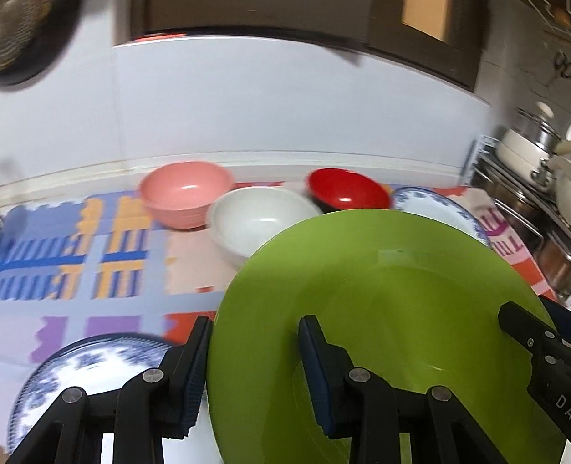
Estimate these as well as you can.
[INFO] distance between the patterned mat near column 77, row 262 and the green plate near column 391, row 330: 34.5 centimetres
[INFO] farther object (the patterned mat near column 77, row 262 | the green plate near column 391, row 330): the patterned mat
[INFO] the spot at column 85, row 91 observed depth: 28.5 centimetres
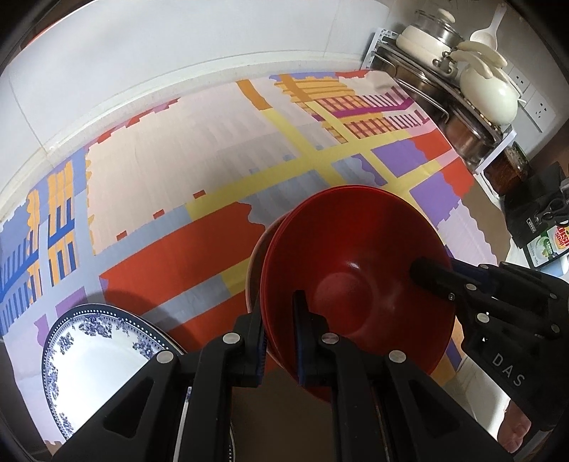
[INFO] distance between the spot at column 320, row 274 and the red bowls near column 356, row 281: 3.0 centimetres
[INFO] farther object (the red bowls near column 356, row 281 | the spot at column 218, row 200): the spot at column 218, row 200
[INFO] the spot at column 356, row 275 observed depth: 15.3 centimetres
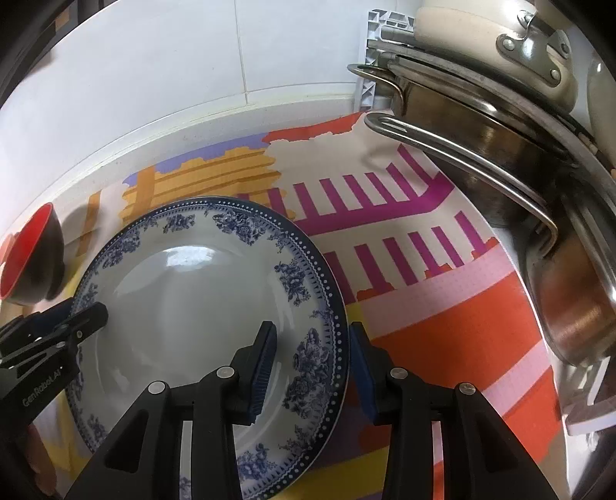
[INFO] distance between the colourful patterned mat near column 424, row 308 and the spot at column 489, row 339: 5.5 centimetres
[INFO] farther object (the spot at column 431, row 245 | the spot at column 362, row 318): the spot at column 431, row 245
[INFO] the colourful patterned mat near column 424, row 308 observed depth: 13.5 centimetres
